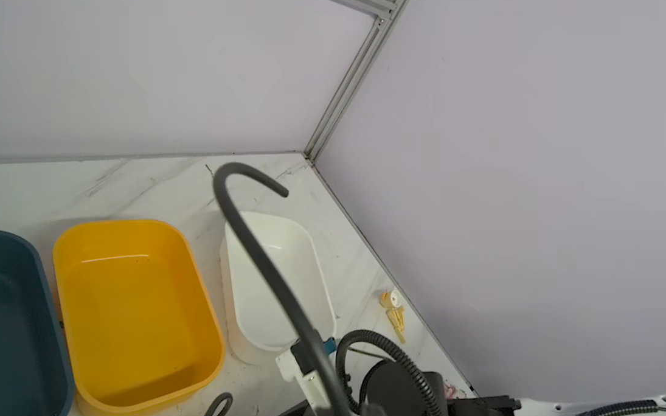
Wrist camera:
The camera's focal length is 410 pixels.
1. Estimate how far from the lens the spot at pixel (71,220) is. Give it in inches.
24.4 inches
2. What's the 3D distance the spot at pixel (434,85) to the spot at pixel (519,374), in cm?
57.3 centimetres
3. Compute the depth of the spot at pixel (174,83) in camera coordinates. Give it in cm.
73.0 centimetres
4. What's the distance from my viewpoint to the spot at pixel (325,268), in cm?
81.8 centimetres
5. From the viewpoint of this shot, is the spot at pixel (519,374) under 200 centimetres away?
Yes
